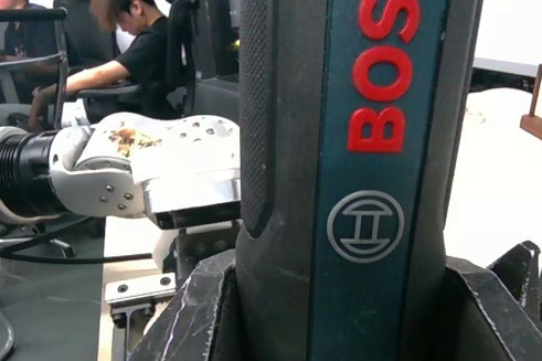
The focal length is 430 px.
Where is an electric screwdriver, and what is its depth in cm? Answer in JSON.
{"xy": [359, 40], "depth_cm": 5.7}
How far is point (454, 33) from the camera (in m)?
0.059
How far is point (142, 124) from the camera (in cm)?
26.3
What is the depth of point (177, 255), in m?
0.206
